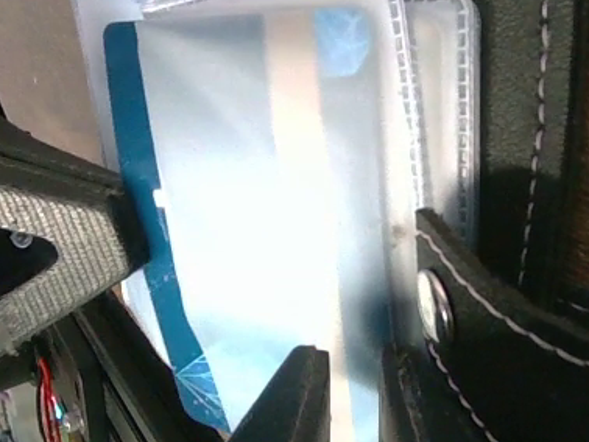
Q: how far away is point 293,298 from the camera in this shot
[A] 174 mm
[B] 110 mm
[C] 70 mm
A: B
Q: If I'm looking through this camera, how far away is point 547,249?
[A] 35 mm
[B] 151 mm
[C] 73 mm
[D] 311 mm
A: C
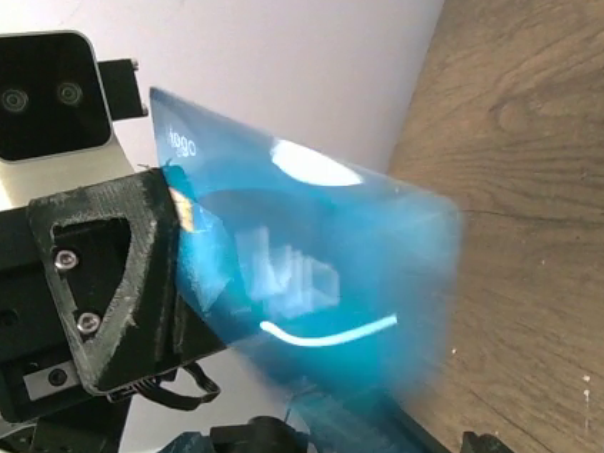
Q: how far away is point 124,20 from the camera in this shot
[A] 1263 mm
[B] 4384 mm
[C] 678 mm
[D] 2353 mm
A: C
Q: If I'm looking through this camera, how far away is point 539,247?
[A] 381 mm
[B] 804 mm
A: A
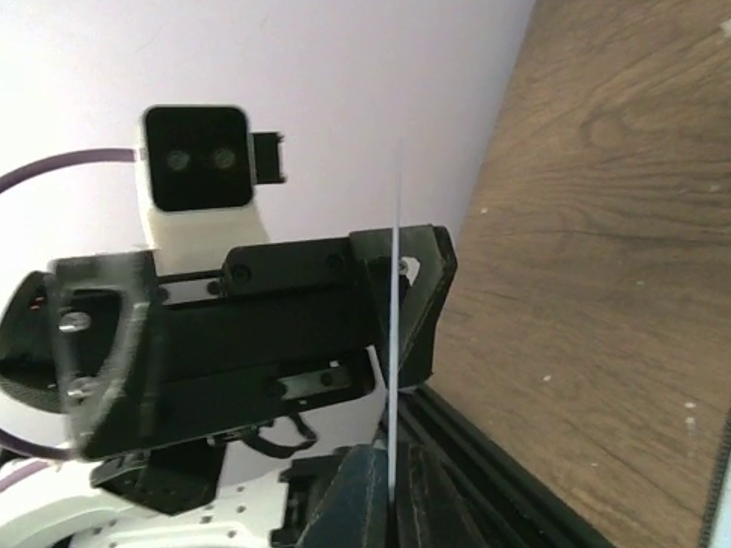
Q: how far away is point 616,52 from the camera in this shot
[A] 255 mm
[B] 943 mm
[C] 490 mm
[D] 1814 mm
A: C
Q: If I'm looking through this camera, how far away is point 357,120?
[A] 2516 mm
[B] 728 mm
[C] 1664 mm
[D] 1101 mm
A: B
